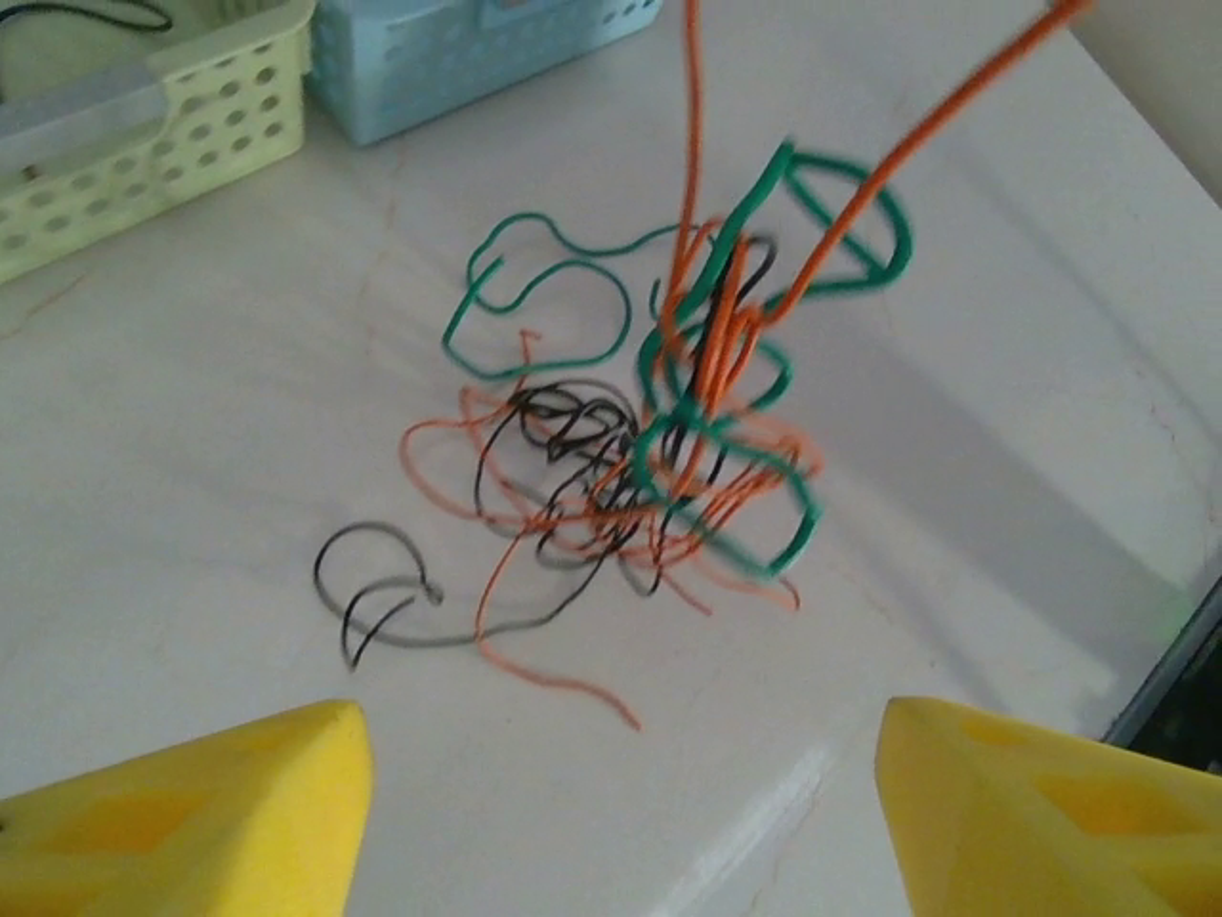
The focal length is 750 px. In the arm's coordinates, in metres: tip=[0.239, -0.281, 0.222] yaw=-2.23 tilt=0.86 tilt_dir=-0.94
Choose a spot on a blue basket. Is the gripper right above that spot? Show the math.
Blue basket: at (396, 62)
Going straight down, the gripper lands at: (456, 744)
Offset right in the image ≈ -0.048 m
Offset up in the image ≈ 0.254 m
Image right, in the arm's axes = (cos(yaw), sin(yaw)) = (cos(-2.23), sin(-2.23)) = (-0.612, -0.790)
Image up, in the arm's axes = (-sin(yaw), cos(yaw)) = (0.790, -0.612)
Move = offset right × image right + offset up × image up = -0.048 × (-0.612, -0.790) + 0.254 × (0.790, -0.612) = (0.230, -0.118) m
New position = tip + move = (0.239, -0.281) + (0.230, -0.118) = (0.469, -0.399) m
Length of the move = √(0.230² + (-0.118)²) = 0.259 m
Lined up (within 0.02 m)? 0.259 ≥ 0.02, so no
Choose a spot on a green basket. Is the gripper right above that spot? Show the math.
Green basket: at (125, 125)
Going straight down, the gripper lands at: (456, 744)
Offset right in the image ≈ -0.126 m
Offset up in the image ≈ 0.187 m
Image right, in the arm's axes = (cos(yaw), sin(yaw)) = (cos(-2.23), sin(-2.23)) = (-0.612, -0.790)
Image up, in the arm's axes = (-sin(yaw), cos(yaw)) = (0.790, -0.612)
Move = offset right × image right + offset up × image up = -0.126 × (-0.612, -0.790) + 0.187 × (0.790, -0.612) = (0.225, -0.015) m
New position = tip + move = (0.239, -0.281) + (0.225, -0.015) = (0.464, -0.296) m
Length of the move = √(0.225² + (-0.015)²) = 0.225 m
Lined up (within 0.02 m)? 0.225 ≥ 0.02, so no
